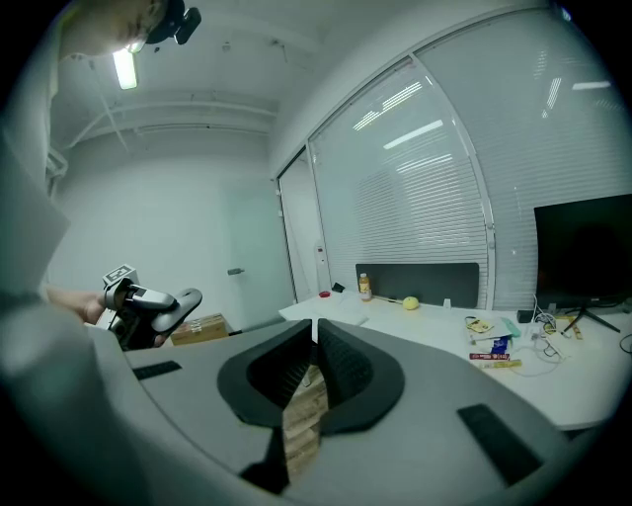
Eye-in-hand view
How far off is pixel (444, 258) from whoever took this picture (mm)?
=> About 618 mm.
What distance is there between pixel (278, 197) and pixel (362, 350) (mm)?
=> About 2291 mm.
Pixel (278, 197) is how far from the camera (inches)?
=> About 83.0 in.
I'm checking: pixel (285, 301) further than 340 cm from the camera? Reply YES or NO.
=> NO.
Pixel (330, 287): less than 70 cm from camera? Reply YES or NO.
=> NO.
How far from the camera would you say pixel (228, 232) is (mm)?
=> About 1795 mm.
